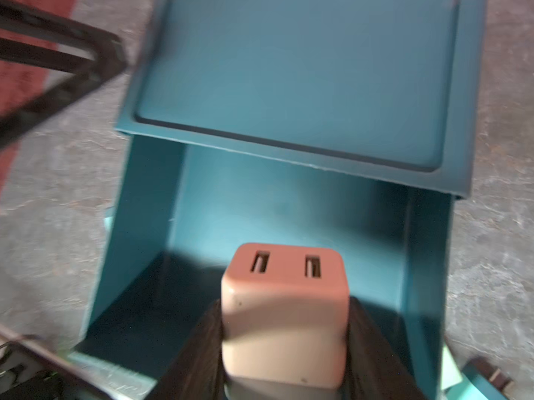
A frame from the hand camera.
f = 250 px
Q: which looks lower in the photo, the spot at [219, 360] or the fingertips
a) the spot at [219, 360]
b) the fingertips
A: a) the spot at [219, 360]
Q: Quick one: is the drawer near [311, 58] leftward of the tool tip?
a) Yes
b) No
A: b) No
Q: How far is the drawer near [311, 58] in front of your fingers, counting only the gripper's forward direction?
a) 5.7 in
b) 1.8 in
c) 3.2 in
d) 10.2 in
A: c) 3.2 in
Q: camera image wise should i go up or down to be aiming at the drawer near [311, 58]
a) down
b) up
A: b) up
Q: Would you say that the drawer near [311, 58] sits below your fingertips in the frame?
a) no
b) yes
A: a) no
